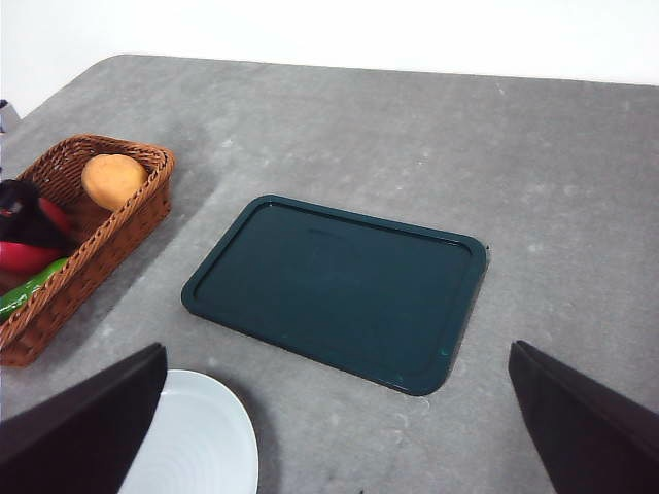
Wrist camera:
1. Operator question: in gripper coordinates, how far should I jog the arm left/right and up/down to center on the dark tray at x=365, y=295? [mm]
right 24 millimeters, down 123 millimeters
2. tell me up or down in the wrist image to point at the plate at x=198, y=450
down
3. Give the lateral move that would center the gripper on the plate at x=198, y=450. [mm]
left 107 millimeters
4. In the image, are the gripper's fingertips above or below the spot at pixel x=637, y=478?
above
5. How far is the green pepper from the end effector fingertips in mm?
approximately 449 millimeters
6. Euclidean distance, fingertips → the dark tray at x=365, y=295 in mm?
approximately 299 millimeters
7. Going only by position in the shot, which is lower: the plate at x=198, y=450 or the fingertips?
the plate at x=198, y=450
